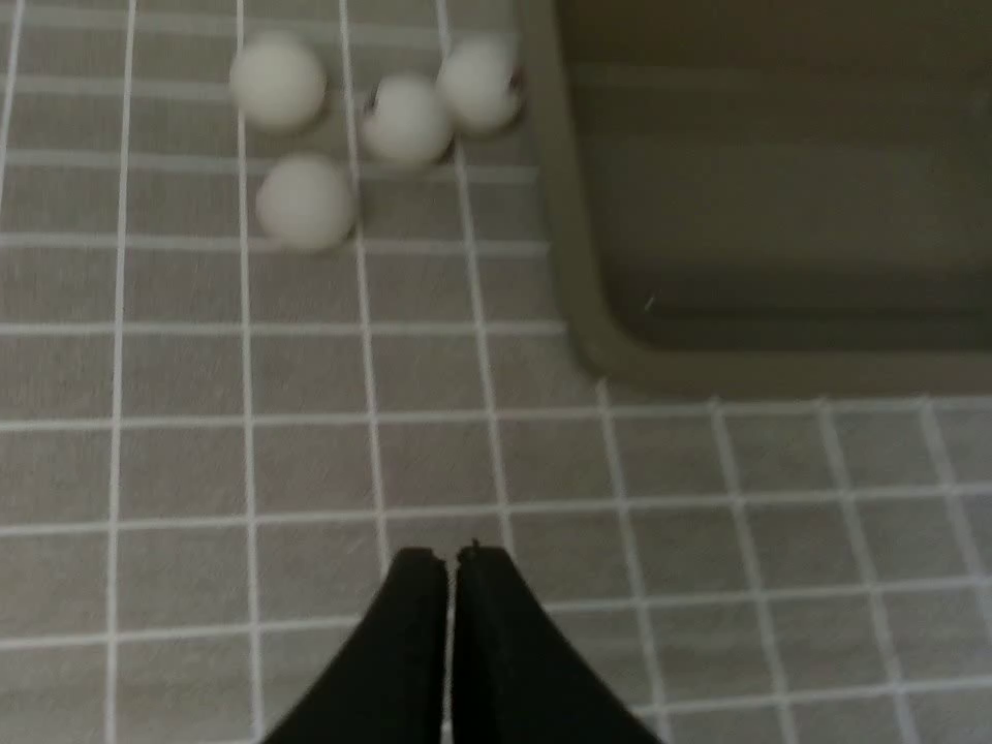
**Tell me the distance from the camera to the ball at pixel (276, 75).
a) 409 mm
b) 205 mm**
a)

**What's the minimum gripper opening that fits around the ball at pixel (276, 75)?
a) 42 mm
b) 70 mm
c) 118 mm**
a)

